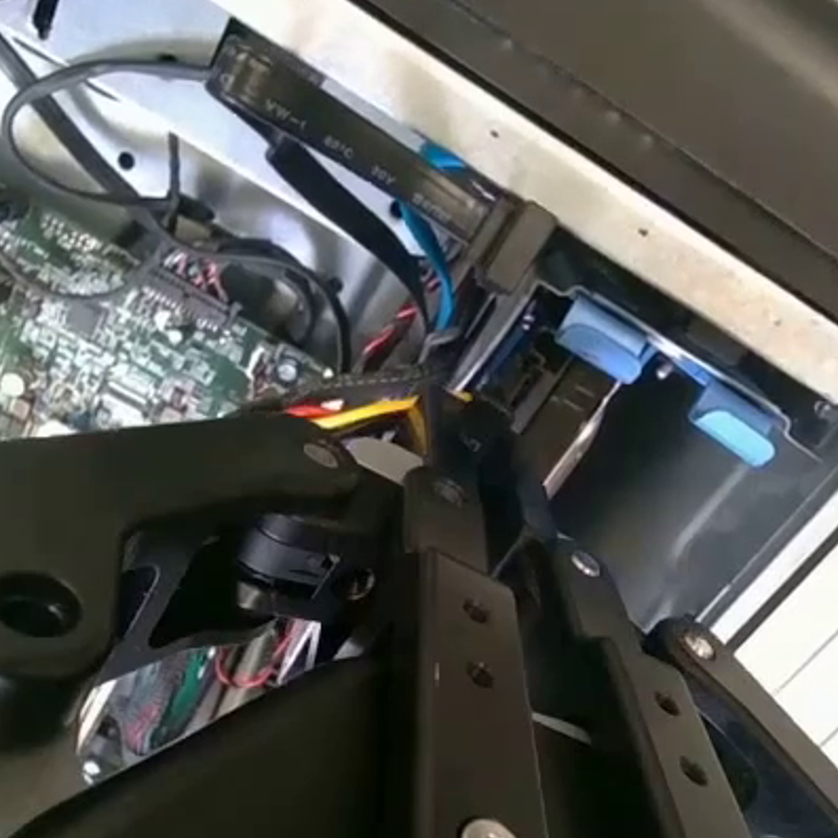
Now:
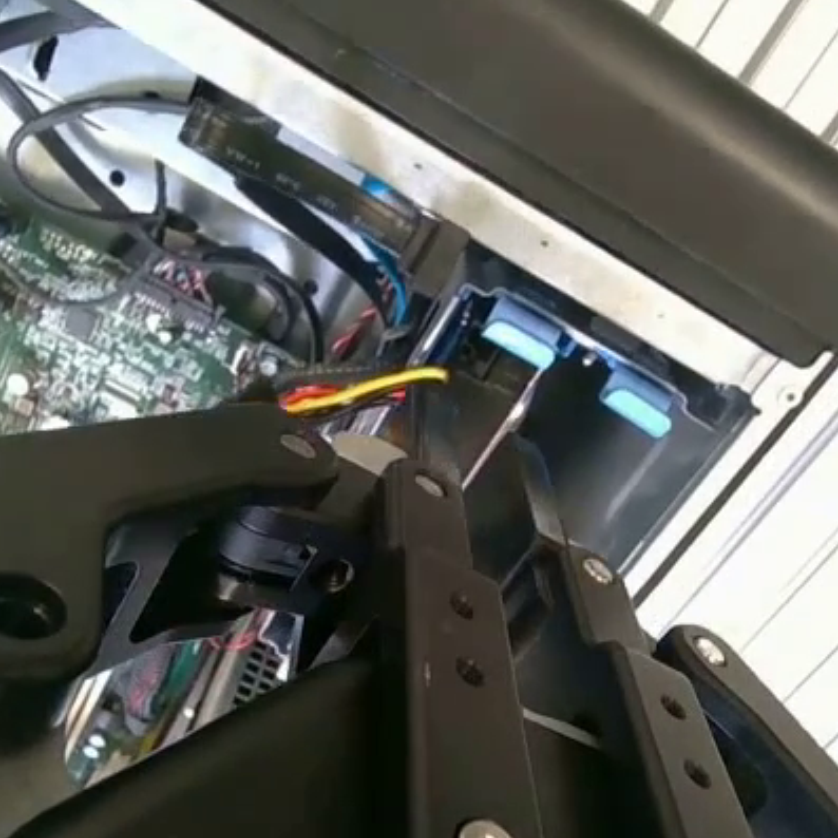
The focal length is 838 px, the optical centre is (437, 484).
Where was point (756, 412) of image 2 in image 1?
out of view
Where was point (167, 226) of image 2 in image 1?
[180, 214]
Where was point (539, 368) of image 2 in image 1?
[618, 381]
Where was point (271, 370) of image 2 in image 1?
[290, 374]
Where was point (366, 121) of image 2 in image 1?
[433, 77]
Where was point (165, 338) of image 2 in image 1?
[175, 338]
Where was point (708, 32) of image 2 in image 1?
hidden
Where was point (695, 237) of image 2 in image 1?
[826, 228]
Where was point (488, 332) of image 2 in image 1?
[563, 338]
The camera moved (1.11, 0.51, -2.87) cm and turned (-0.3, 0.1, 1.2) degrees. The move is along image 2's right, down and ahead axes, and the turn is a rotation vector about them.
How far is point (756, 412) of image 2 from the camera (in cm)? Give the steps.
In image 1: out of view, so can't triangulate
Depth: about 17.9 cm
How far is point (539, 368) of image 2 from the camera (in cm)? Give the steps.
In image 1: (618, 381)
Lens distortion: small
With the camera's turn undone = (618, 381) rotated by (0.3, -0.1, -1.2) degrees = (614, 373)
Disparity in x = 614 - 539 = 75 px
Pixels from centre = 614 - 437 = 177 px
Depth = (focal length * move right - pixels from centre * move ahead) / disparity = (838 * 1.11 - 177 * (-2.87)) / 75 = (930.18 - (-507.99)) / 75 = 1438.17 / 75 = 19.2 cm
